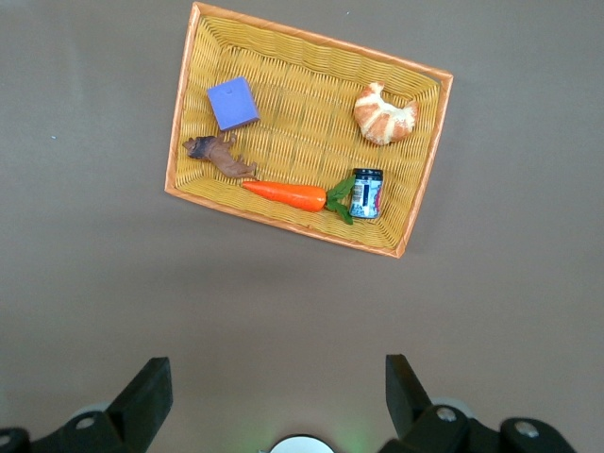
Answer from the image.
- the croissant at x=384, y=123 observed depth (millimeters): 558
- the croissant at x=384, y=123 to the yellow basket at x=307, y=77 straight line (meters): 0.15
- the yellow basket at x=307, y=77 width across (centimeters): 40
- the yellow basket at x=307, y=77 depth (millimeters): 593
